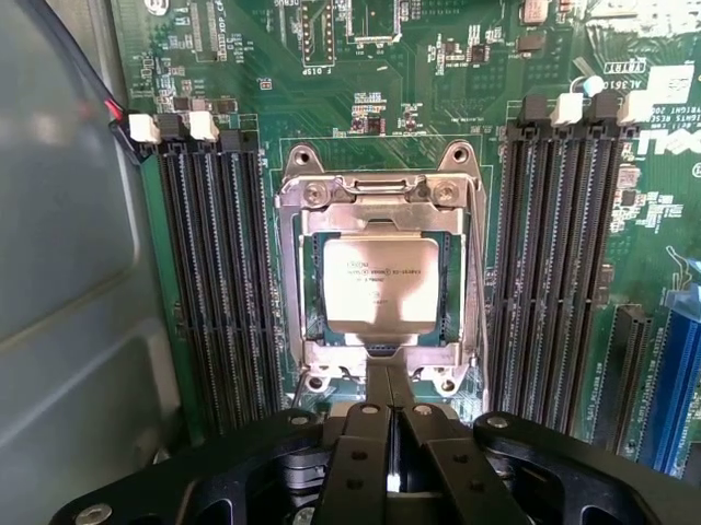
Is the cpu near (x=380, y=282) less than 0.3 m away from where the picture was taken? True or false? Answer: True.
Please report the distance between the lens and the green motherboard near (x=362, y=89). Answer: 0.149 m.
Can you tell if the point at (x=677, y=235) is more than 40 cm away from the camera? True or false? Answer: False.
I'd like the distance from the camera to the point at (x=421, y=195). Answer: 0.154 m.
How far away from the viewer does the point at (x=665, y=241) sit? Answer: 0.158 m.
